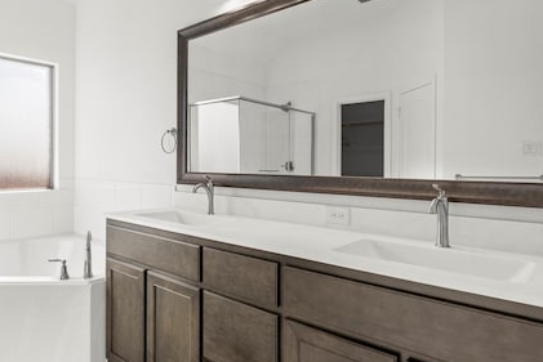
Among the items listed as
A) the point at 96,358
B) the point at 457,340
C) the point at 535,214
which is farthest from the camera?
the point at 96,358

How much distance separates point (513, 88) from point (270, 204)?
1.10m

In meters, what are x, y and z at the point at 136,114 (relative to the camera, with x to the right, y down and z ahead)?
(-0.97, -0.48, 2.81)

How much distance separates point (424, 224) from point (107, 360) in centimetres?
179

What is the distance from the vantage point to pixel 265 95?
2.11 meters

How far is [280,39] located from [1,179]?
2.51 metres

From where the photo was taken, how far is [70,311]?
216cm

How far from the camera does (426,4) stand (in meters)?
1.59

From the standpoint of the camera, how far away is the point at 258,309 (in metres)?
1.49

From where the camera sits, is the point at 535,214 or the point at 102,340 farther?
the point at 102,340

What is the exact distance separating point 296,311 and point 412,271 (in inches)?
16.4

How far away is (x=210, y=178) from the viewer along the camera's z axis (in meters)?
2.31

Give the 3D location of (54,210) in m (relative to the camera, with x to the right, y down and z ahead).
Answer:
(-1.84, 0.25, 3.29)

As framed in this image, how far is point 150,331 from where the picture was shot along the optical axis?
1.93 m

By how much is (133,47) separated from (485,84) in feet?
7.45

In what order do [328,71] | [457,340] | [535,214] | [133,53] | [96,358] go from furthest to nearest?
[133,53], [96,358], [328,71], [535,214], [457,340]

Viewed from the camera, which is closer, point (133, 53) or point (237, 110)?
point (237, 110)

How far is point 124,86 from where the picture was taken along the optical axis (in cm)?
290

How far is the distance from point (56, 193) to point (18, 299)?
1382 mm

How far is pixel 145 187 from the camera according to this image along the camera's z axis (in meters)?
2.75

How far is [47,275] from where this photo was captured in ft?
9.89

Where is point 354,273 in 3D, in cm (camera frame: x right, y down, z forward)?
(23, 27, 125)

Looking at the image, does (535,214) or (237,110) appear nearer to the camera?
(535,214)
